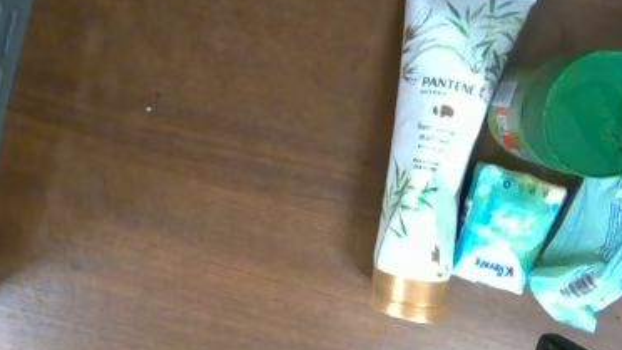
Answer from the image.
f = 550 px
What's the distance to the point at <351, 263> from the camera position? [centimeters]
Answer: 38.2 centimeters.
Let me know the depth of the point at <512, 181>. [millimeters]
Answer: 348 millimeters.
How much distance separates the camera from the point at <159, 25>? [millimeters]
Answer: 353 millimeters.
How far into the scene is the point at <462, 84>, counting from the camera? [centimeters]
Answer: 32.9 centimeters.
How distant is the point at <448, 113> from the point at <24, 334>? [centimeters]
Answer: 33.3 centimeters.
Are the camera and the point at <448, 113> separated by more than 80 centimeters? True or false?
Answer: False.
